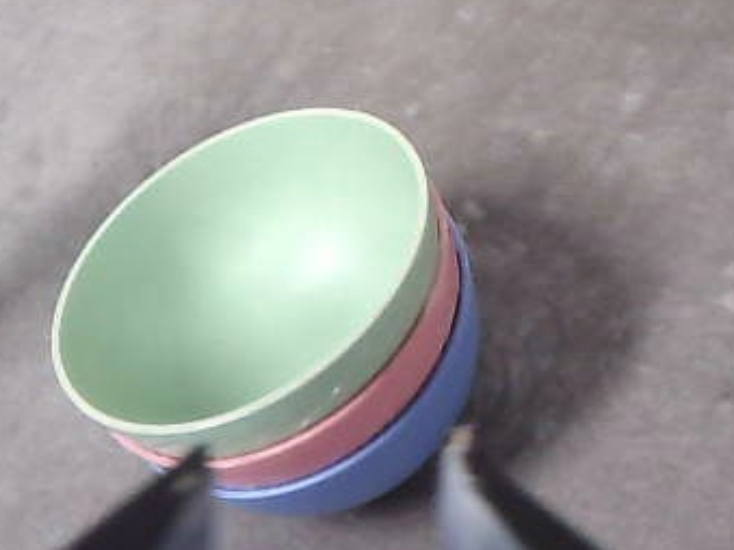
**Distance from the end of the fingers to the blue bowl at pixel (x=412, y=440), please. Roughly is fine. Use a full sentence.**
The distance from the fingertips to the blue bowl at pixel (x=412, y=440) is 20 cm.

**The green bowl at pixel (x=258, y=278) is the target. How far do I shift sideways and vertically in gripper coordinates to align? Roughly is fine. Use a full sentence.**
Move the gripper 3 cm to the left and 8 cm down.

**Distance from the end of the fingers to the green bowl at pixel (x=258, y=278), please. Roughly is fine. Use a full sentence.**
The distance from the fingertips to the green bowl at pixel (x=258, y=278) is 29 cm.

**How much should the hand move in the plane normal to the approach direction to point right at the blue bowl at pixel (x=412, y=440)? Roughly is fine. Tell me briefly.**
You'd move 3 cm to the right and 10 cm down.

